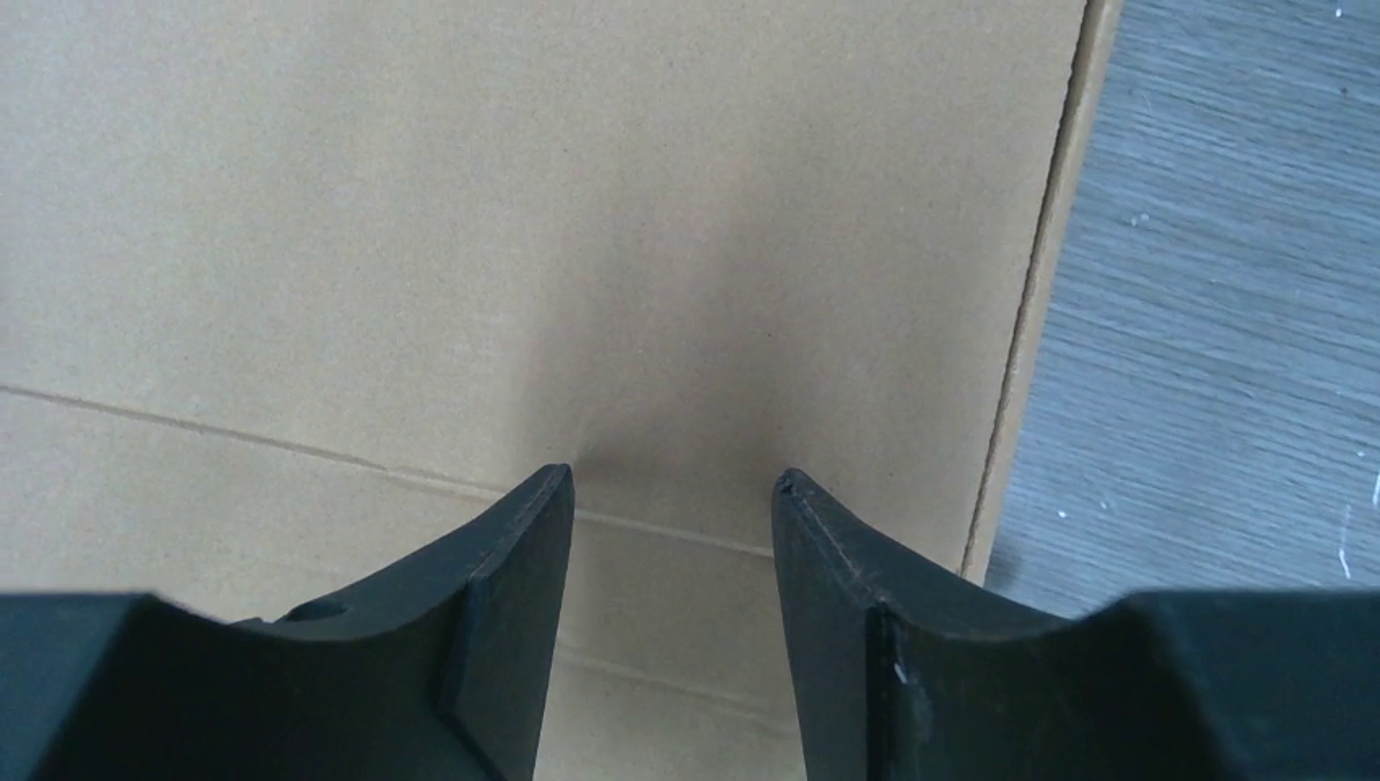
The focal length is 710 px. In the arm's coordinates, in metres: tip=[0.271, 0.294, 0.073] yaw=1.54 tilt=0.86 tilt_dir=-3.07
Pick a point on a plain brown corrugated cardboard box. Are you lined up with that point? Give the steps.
Plain brown corrugated cardboard box: at (433, 244)
Going straight down, the gripper lands at: (669, 482)
Error right in the picture: about -0.052 m
Error up in the picture: about 0.052 m
Picture right, in the arm's axes = (cos(yaw), sin(yaw)) = (cos(1.54), sin(1.54)) = (0.031, 1.000)
Picture up, in the arm's axes = (-sin(yaw), cos(yaw)) = (-1.000, 0.031)
Move = error right * picture right + error up * picture up = -0.052 * (0.031, 1.000) + 0.052 * (-1.000, 0.031) = (-0.054, -0.050) m
Target = tip + move = (0.271, 0.294) + (-0.054, -0.050) = (0.217, 0.244) m
Length of the move = sqrt((-0.054)^2 + (-0.050)^2) = 0.074 m
Lined up (within 0.02 m)? 0.074 >= 0.02, so no
